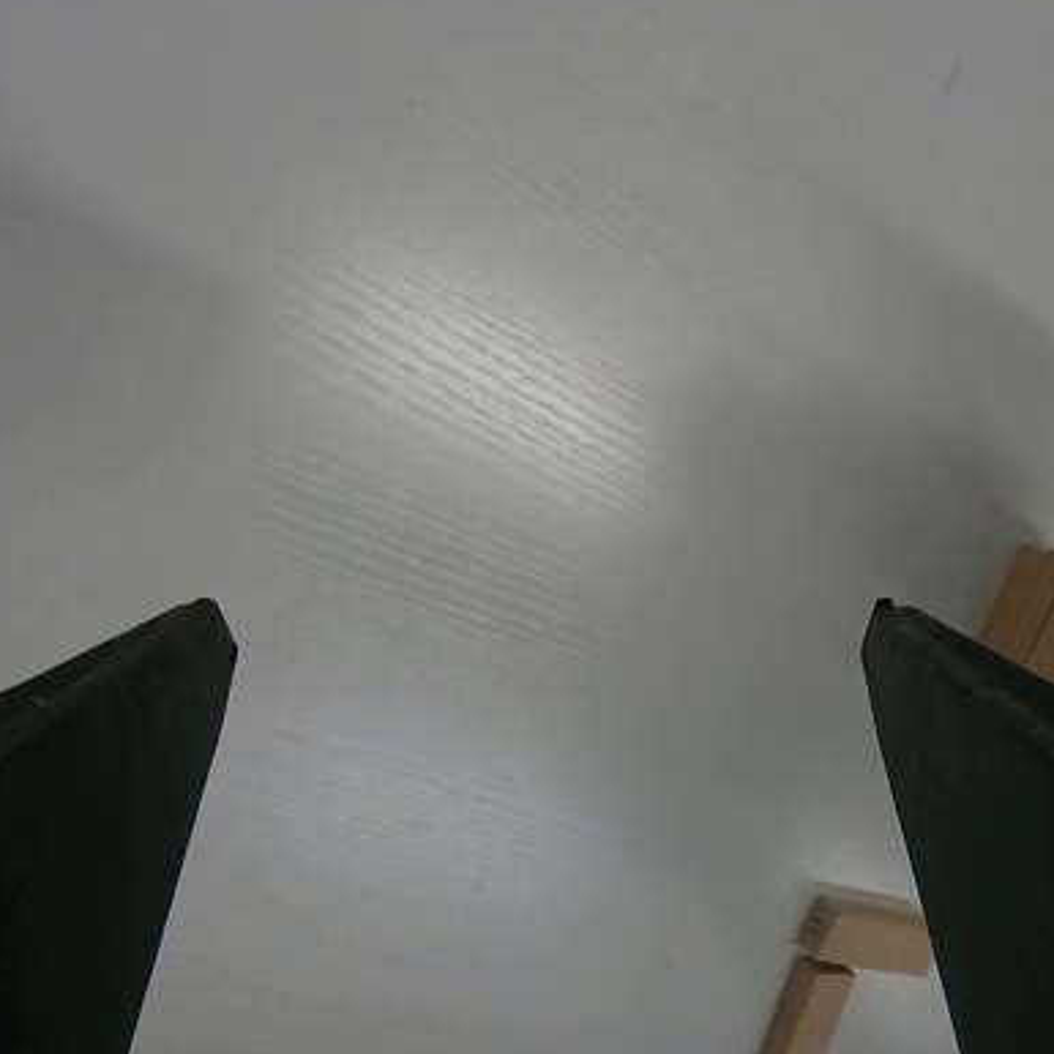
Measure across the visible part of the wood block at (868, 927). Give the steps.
Real size ~ 3.1 cm
Edge pixels: (863, 969), (872, 904)
Apparent size = sqrt((872 - 863)**2 + (969 - 904)**2) = 66 px
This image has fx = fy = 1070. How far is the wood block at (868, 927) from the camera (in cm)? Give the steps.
Depth = focal length * real size / apparent size = 1070 * 3.1 / 66 = 50.3 cm
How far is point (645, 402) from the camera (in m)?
0.384
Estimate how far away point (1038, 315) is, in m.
0.454
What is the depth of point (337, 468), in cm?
34.2
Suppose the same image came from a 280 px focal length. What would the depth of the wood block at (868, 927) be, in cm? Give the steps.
Depth = focal length * real size / apparent size = 280 * 3.1 / 66 = 13.2 cm
